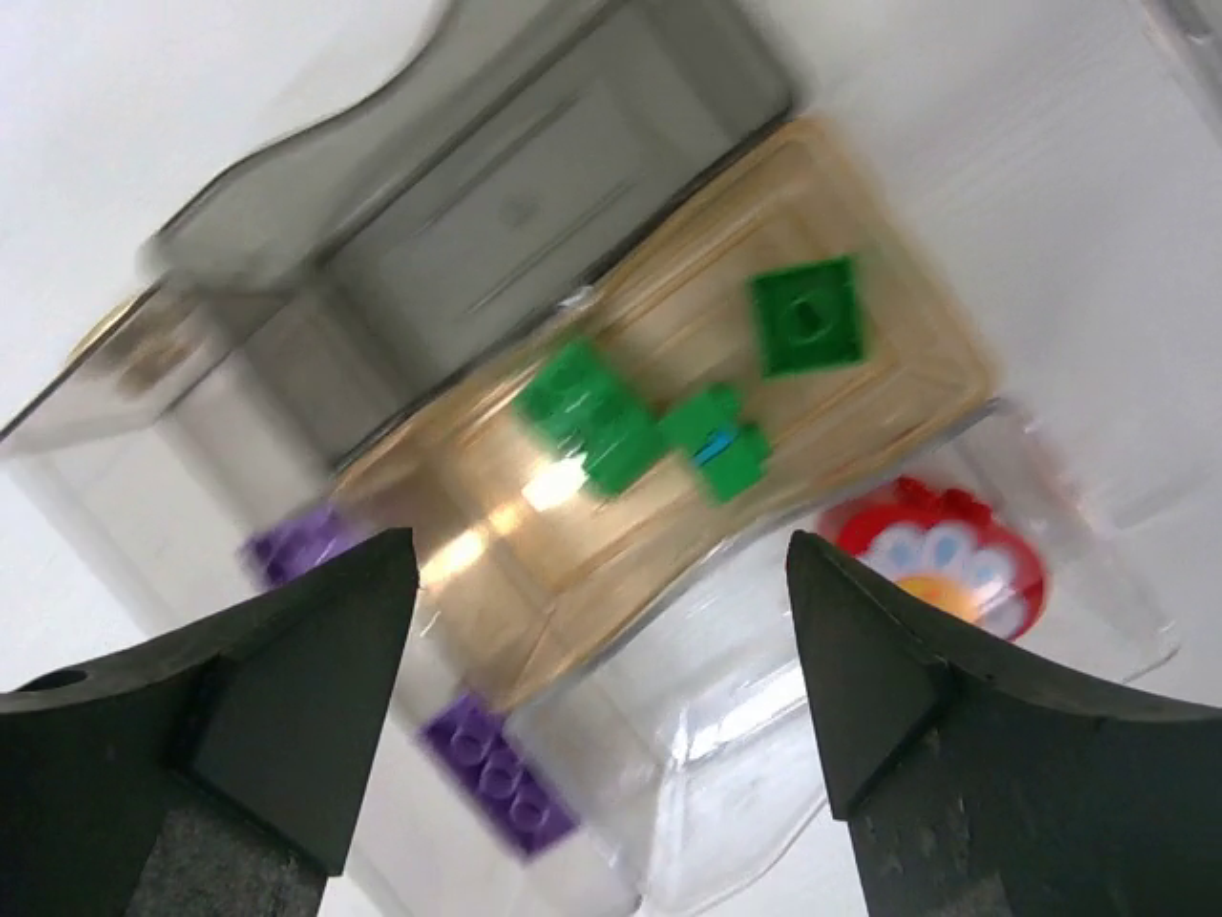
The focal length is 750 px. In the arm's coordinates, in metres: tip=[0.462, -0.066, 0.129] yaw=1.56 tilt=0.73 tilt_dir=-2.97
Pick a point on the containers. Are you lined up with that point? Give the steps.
Containers: at (535, 172)
Spot straight below the gripper: (659, 467)
Offset right in the picture ≈ -0.043 m
Offset up in the picture ≈ 0.095 m
Picture right, in the arm's axes = (cos(yaw), sin(yaw)) = (cos(1.56), sin(1.56)) = (0.011, 1.000)
Picture up, in the arm's axes = (-sin(yaw), cos(yaw)) = (-1.000, 0.011)
Move = offset right · picture right + offset up · picture up = -0.043 · (0.011, 1.000) + 0.095 · (-1.000, 0.011) = (-0.095, -0.042) m
New position = tip + move = (0.462, -0.066) + (-0.095, -0.042) = (0.367, -0.108) m
Distance to move = √((-0.095)² + (-0.042)²) = 0.104 m
Lined up (within 0.02 m)? 0.104 ≥ 0.02, so no
